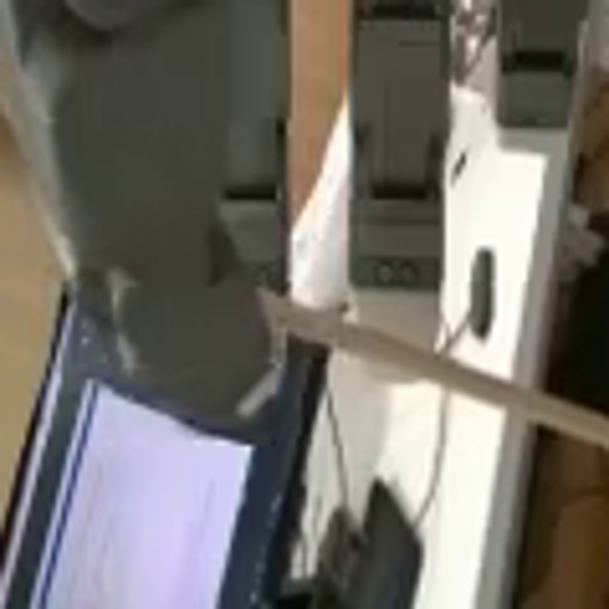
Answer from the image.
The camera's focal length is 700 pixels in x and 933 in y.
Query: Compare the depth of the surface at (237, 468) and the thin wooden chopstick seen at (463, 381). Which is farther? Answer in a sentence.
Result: In this photo, of the surface at (237, 468) and the thin wooden chopstick seen at (463, 381), the more distant one is the surface at (237, 468).
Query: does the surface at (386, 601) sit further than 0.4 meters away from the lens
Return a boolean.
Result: True
